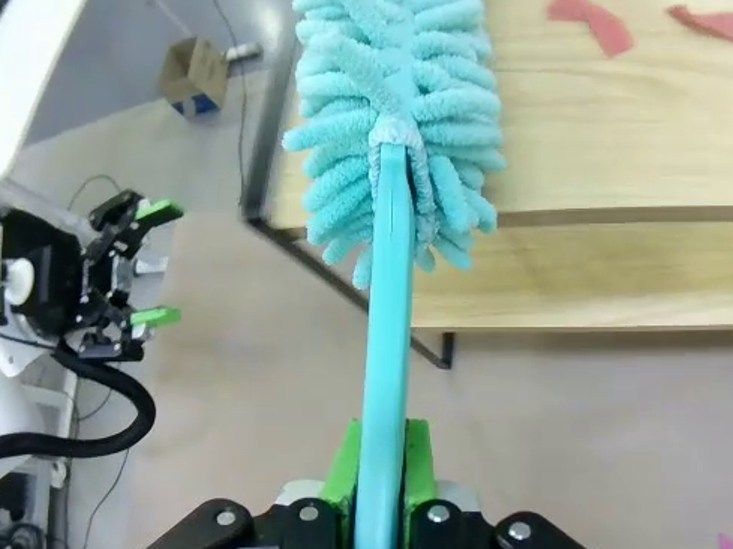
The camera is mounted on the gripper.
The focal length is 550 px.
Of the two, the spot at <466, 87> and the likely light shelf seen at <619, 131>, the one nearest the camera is the spot at <466, 87>.
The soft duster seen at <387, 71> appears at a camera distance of 15 cm.
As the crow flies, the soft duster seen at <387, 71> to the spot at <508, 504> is 44 cm.
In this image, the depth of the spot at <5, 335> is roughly 43 cm.
